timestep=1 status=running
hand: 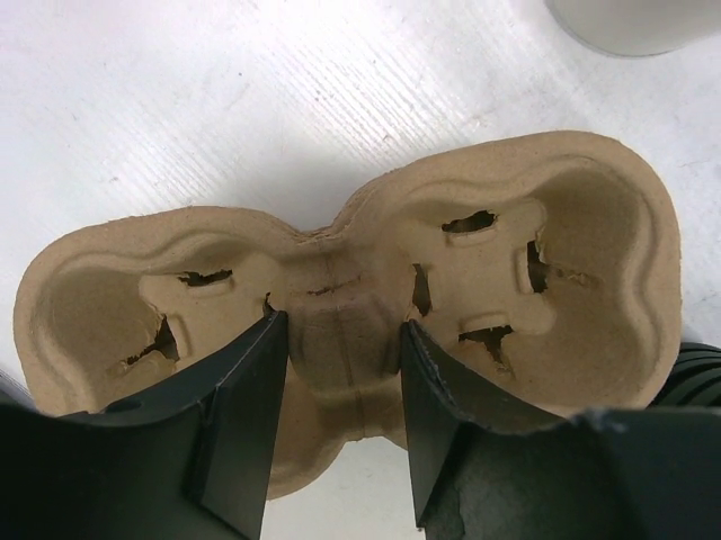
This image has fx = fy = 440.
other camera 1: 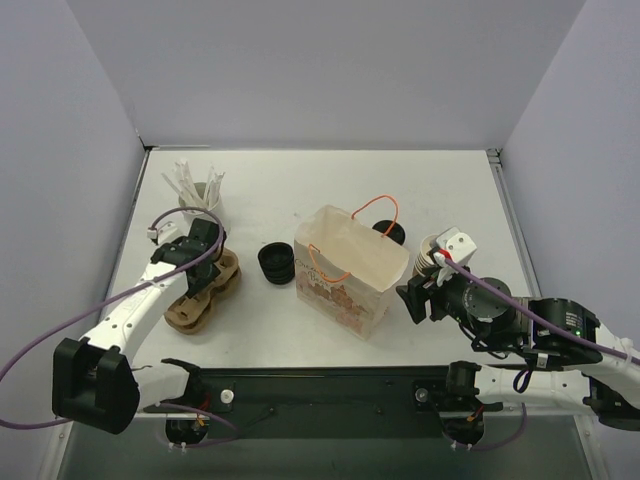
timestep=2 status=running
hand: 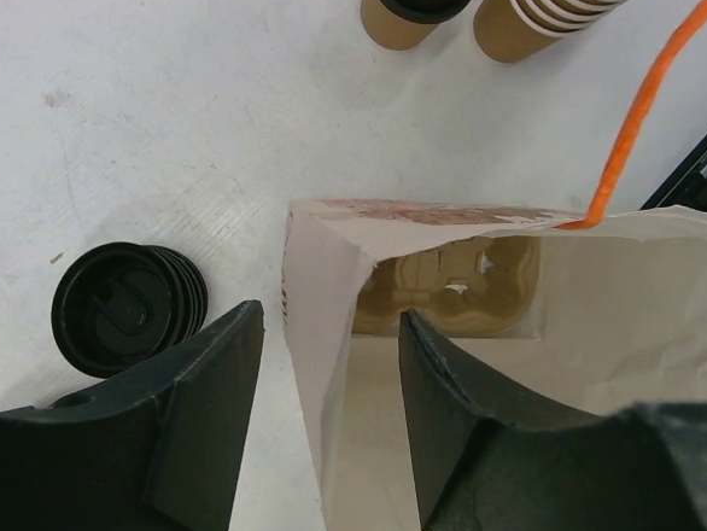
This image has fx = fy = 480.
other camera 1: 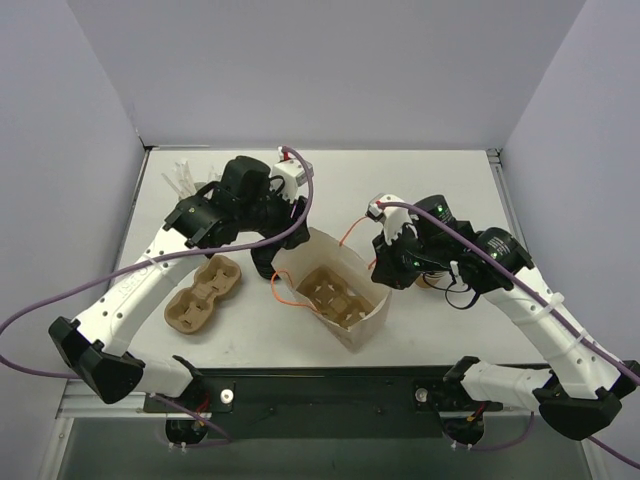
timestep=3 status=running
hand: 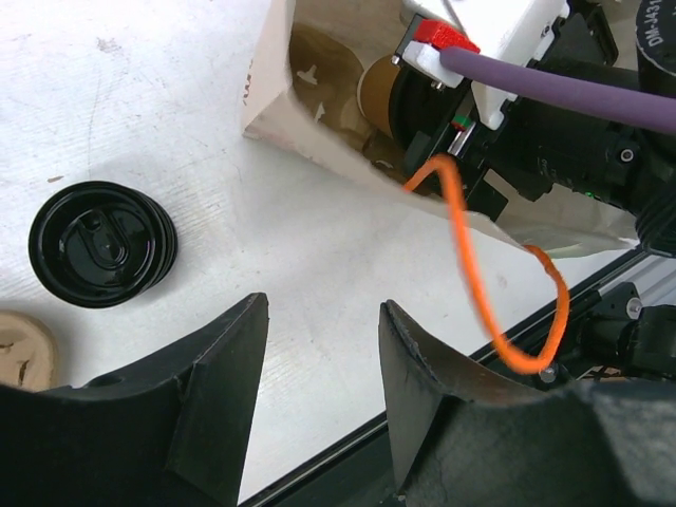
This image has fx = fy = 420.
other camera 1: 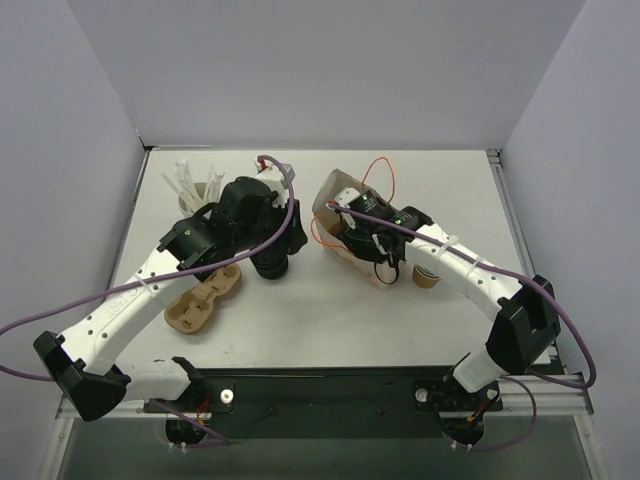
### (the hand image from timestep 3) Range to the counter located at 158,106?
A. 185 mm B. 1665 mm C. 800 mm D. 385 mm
D

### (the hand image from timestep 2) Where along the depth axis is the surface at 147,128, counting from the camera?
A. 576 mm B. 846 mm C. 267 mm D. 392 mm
D

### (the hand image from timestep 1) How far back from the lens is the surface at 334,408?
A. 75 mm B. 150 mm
B

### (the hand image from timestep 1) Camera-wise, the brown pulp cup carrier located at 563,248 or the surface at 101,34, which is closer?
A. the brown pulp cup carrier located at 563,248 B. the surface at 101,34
A

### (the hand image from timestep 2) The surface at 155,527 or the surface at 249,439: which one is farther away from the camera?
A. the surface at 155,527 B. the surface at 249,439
B

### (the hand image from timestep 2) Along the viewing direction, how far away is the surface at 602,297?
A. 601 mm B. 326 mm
B

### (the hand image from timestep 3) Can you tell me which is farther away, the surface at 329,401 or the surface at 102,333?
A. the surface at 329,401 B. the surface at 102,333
A

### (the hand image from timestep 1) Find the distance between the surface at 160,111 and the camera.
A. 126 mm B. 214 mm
B

